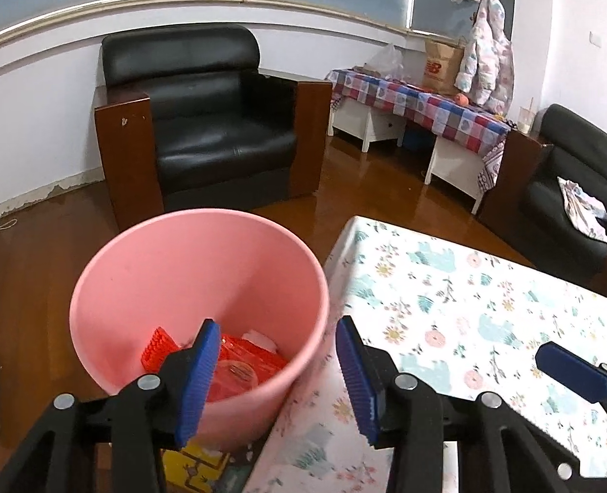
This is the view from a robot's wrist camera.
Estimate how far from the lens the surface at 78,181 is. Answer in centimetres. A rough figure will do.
129 centimetres
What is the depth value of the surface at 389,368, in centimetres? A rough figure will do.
9 centimetres
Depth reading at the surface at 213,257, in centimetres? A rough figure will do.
34 centimetres
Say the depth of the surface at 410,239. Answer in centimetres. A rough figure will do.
36 centimetres
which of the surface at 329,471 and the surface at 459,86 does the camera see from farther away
the surface at 459,86
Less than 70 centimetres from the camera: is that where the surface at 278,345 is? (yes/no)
yes
